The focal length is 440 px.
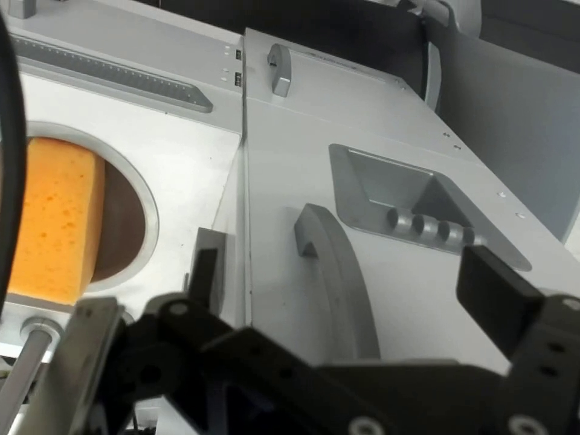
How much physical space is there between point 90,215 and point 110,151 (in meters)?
0.050

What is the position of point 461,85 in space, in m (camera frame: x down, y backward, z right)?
(-0.172, -0.592, 0.222)

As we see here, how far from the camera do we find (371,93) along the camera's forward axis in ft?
1.872

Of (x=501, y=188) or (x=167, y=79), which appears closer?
(x=167, y=79)

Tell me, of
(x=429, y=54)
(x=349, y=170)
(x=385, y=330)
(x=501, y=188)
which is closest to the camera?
(x=385, y=330)

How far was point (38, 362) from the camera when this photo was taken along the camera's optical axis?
0.376 meters

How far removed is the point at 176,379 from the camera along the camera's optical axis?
0.115m

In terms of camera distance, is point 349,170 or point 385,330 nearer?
point 385,330

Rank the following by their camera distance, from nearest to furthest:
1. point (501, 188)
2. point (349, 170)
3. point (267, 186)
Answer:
1. point (267, 186)
2. point (349, 170)
3. point (501, 188)

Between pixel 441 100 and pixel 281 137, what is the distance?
0.406 meters

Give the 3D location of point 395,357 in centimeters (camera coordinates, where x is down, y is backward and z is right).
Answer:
(5.9, -19.1, 4.4)

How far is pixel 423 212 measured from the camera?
1.282 feet

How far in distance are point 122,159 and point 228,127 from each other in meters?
0.083

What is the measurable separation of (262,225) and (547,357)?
0.539ft

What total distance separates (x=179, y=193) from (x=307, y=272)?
162 millimetres

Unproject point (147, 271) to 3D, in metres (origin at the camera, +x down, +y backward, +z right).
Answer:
(0.048, -0.382, -0.125)

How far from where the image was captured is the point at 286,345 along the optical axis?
0.583 feet

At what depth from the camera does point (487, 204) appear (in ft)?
1.237

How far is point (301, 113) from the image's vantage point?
1.369 ft

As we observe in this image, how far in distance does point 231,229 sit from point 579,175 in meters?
0.414

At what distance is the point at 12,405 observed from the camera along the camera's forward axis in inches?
13.32

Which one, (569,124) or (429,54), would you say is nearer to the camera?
(569,124)

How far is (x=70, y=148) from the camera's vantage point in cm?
30.7
